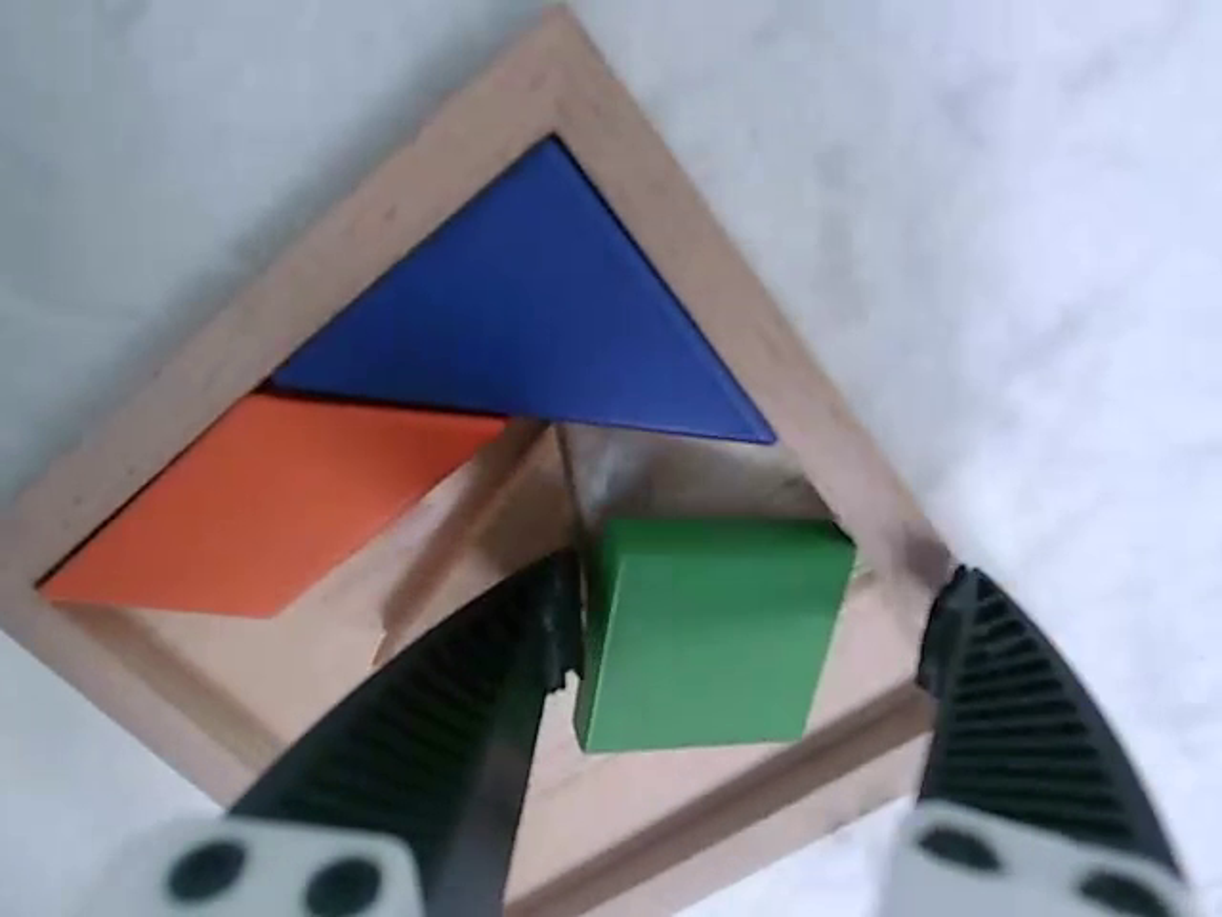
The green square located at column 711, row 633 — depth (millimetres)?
124 millimetres.
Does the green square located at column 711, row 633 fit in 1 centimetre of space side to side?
No.
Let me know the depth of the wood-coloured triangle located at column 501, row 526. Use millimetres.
128 millimetres.
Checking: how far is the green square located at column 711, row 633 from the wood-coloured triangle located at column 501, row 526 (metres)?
0.03 metres.
